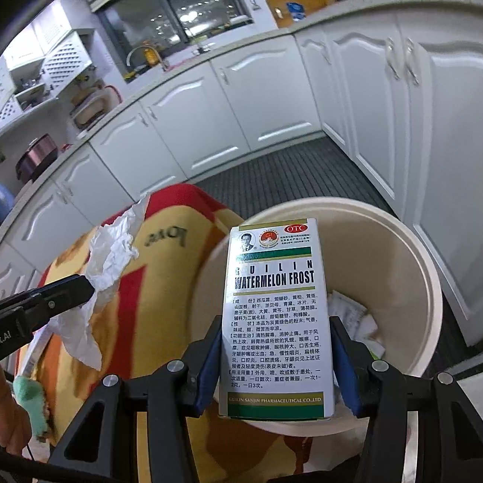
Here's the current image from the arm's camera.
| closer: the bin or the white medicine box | the white medicine box |
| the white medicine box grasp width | 49 mm |
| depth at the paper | 123 mm |
